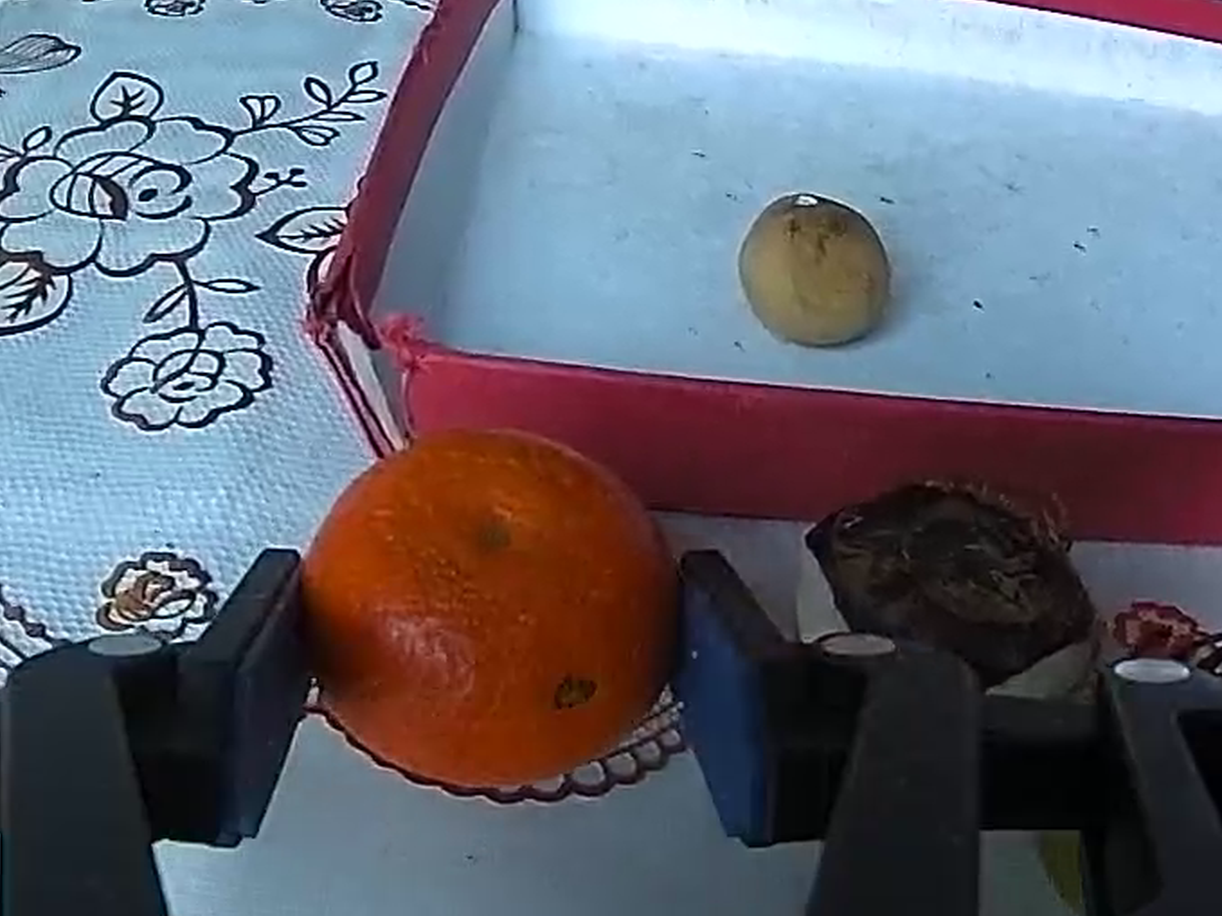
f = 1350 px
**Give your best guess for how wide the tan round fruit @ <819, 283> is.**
2.9cm

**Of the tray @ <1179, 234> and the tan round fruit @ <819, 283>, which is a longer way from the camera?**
The tray

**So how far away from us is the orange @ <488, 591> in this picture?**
13.5cm

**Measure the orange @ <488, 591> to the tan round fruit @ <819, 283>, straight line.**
12.7cm

